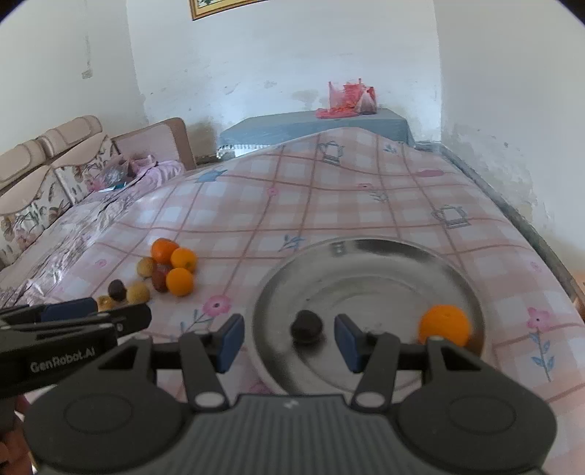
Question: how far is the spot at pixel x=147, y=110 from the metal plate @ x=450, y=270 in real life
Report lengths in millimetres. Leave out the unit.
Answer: 3033

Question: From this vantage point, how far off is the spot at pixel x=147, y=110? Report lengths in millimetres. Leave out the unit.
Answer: 2248

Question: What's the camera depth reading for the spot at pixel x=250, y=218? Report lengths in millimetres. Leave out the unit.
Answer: 411

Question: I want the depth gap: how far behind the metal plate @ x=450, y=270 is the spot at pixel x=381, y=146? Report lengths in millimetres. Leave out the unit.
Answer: 297

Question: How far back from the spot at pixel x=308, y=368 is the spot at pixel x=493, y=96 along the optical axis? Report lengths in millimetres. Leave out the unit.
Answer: 878

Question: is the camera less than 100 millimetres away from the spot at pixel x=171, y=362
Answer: Yep

